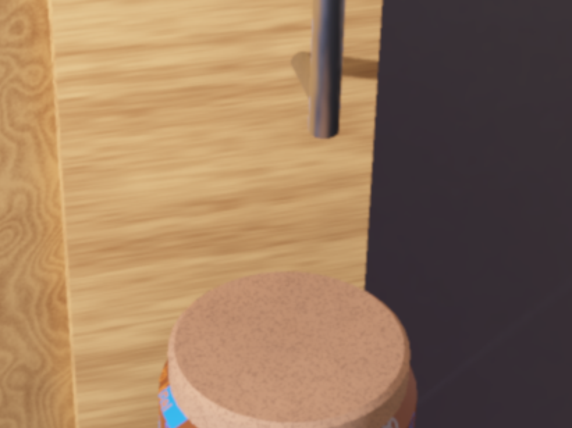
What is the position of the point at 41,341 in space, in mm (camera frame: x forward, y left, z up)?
(711, 93, -49)

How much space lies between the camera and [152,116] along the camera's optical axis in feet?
2.156

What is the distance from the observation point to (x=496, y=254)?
89.8cm

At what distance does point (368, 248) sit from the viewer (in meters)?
0.900

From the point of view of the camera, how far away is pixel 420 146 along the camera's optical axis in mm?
971

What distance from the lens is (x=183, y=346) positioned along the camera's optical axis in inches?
24.14

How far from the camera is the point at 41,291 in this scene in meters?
0.697

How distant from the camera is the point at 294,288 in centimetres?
63.9

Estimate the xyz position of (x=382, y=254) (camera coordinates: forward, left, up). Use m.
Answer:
(0.896, -0.047, -0.020)

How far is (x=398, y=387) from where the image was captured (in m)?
0.602

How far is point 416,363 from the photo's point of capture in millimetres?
833
